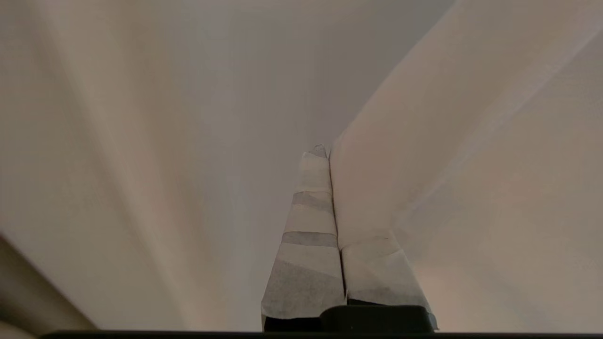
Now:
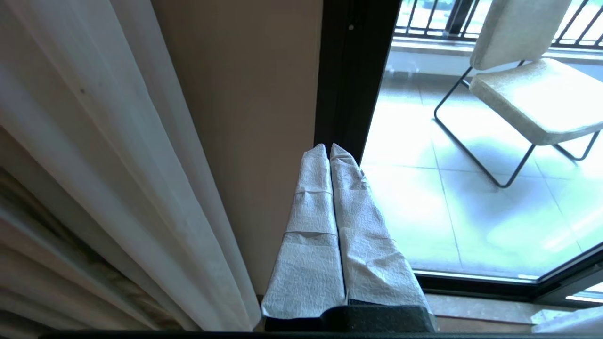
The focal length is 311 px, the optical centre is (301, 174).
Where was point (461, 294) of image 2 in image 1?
out of view
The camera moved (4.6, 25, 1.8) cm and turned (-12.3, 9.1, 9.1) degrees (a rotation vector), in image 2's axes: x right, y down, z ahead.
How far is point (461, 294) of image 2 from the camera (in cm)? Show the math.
Match in image 1: out of view, so can't triangulate
Depth ≈ 117.0 cm
